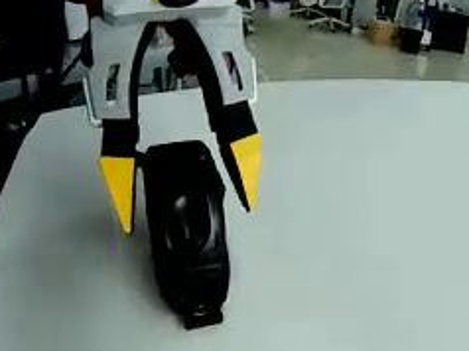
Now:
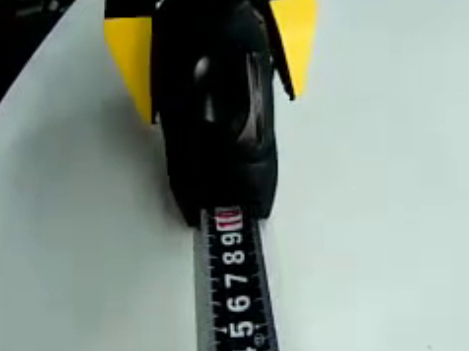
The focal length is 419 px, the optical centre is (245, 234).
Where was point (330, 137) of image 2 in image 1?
[268, 232]
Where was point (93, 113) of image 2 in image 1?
[82, 225]
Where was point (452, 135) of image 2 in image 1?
[357, 218]
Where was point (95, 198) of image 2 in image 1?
[103, 289]
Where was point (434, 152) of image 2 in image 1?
[345, 233]
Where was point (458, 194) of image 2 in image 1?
[365, 259]
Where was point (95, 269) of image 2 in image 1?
[117, 338]
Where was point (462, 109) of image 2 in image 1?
[364, 197]
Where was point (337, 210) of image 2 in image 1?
[282, 281]
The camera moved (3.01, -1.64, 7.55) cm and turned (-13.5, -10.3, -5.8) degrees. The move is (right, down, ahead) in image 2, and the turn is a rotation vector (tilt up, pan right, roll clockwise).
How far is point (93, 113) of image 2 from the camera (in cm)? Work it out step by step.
In image 1: (82, 225)
Lens distortion: too large to triangulate
Estimated depth ≈ 24.6 cm
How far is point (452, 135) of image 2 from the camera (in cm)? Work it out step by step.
In image 1: (357, 218)
Lens distortion: too large to triangulate
Estimated depth ≈ 21.7 cm
